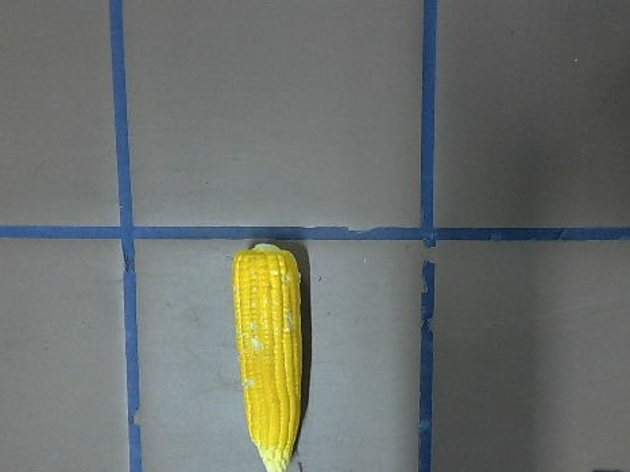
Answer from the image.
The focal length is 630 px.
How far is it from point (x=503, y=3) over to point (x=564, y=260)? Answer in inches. 7.8 inches
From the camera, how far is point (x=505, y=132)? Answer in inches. 18.6 inches
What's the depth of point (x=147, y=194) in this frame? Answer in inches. 19.7 inches
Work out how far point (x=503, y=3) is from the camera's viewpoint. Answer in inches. 18.3 inches
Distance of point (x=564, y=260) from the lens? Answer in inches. 18.8 inches
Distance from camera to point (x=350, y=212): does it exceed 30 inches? no
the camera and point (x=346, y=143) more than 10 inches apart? yes
